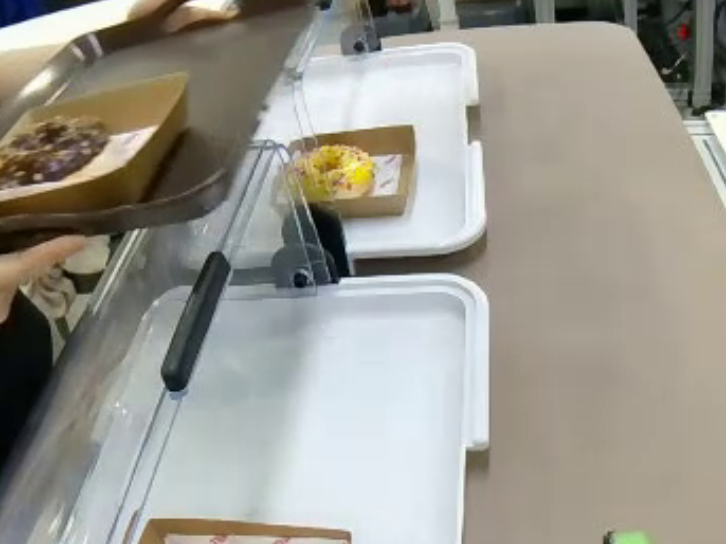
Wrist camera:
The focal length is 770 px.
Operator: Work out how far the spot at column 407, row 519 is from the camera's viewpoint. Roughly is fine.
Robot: I'd estimate 476 millimetres.
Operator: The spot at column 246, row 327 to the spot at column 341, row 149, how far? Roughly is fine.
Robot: Around 275 millimetres.
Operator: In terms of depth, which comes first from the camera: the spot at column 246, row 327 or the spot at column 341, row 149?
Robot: The spot at column 246, row 327 is closer.
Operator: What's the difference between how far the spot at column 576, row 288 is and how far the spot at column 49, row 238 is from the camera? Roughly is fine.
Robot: Approximately 271 millimetres.
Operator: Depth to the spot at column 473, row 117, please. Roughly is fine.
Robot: It's 889 millimetres away.
